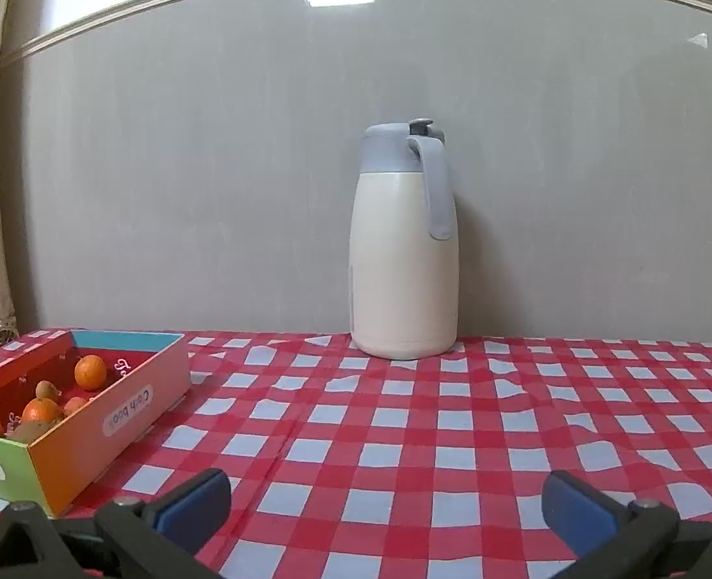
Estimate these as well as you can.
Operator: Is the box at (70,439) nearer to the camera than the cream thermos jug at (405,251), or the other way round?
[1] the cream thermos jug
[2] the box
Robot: [2] the box
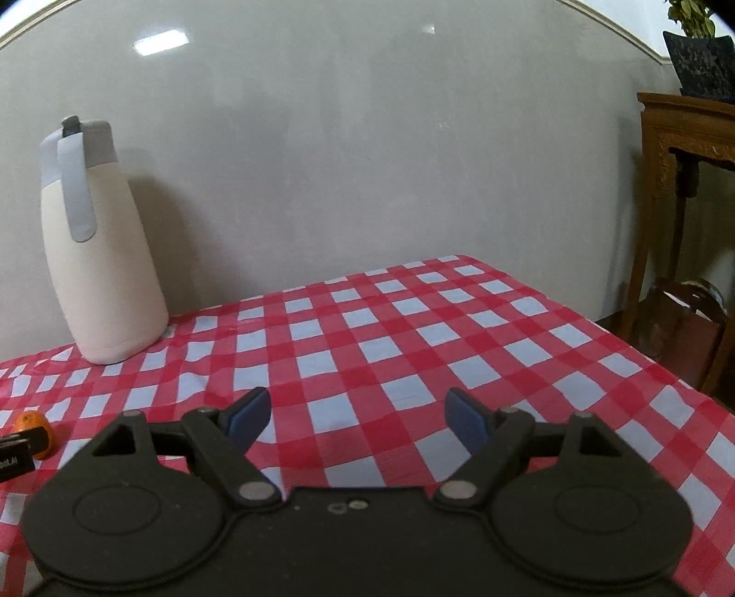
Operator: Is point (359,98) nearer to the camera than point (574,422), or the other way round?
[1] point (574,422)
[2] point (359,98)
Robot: [1] point (574,422)
